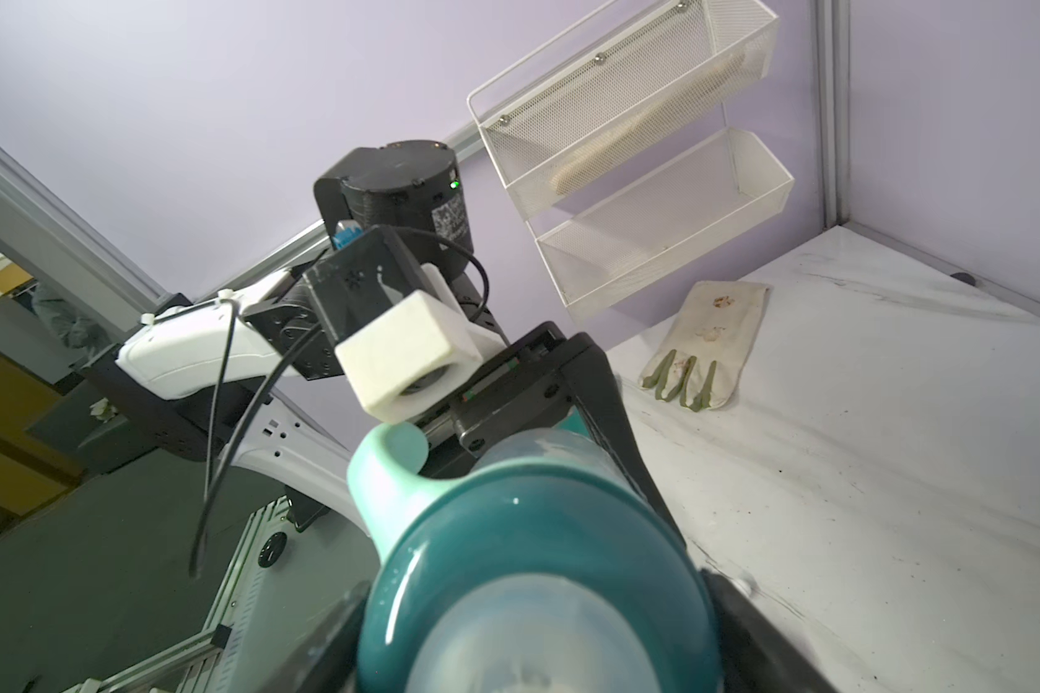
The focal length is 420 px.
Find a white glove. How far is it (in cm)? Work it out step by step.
Position in the image: (694, 367)
Edges: (672, 325), (747, 356)
Span in pixels = sqrt((747 - 672)^2 + (356 - 325)^2) = 81 px
True span ≈ 13.1 cm
Distance = focal length * true span / span in pixels = 420 * 13.1 / 81 = 67.9 cm
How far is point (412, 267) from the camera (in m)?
0.12
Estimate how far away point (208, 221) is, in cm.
58.4
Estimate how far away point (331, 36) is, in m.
0.50
